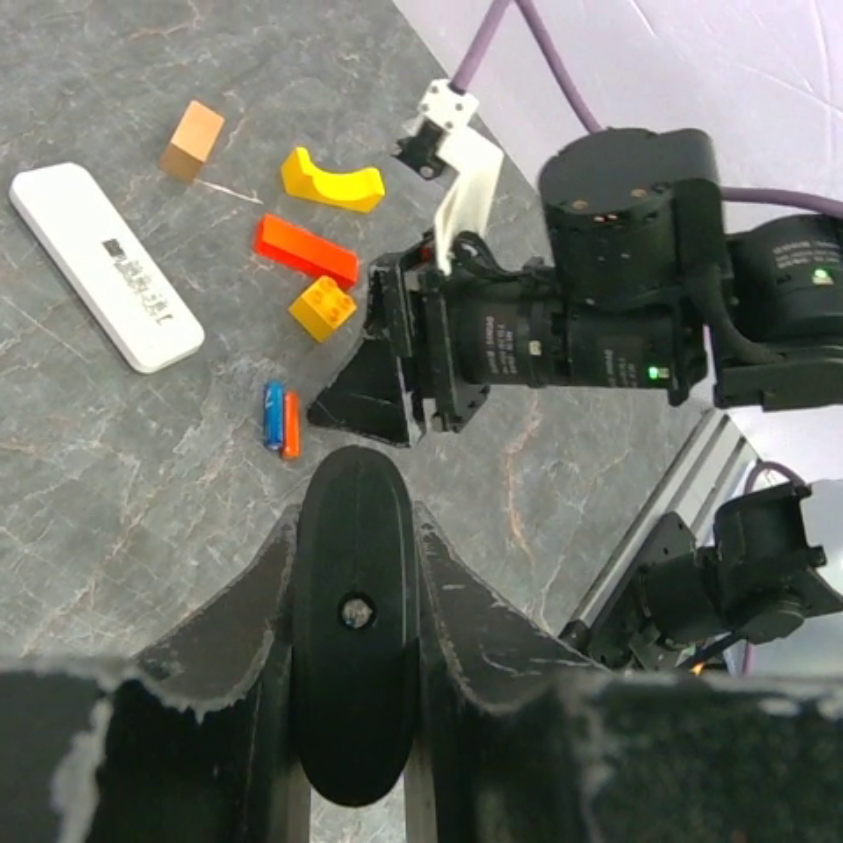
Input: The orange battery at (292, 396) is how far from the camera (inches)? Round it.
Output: It's 18 inches away.
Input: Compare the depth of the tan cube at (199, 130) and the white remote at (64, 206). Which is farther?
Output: Looks like the tan cube.
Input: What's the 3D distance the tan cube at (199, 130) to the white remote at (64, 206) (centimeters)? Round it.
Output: 12 centimeters
